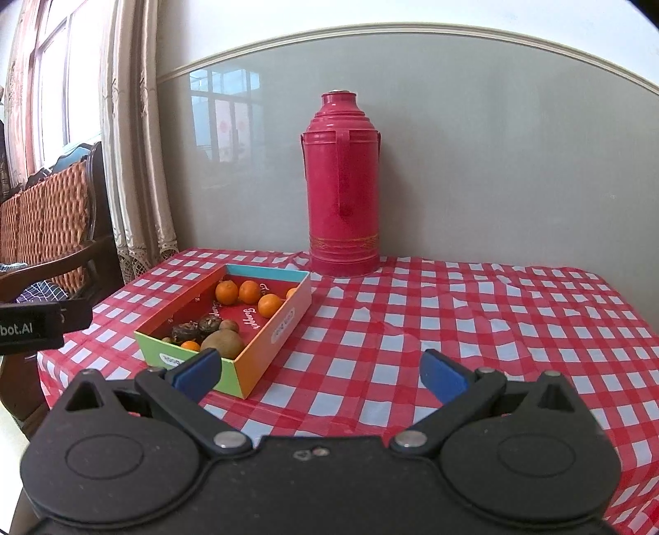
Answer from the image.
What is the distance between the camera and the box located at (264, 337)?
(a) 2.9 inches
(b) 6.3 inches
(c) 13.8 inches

c

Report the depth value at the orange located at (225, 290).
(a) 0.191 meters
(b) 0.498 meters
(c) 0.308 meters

b

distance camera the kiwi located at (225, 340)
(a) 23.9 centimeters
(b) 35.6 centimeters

b

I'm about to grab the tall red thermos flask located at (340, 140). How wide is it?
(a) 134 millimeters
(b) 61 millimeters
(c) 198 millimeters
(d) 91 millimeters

a

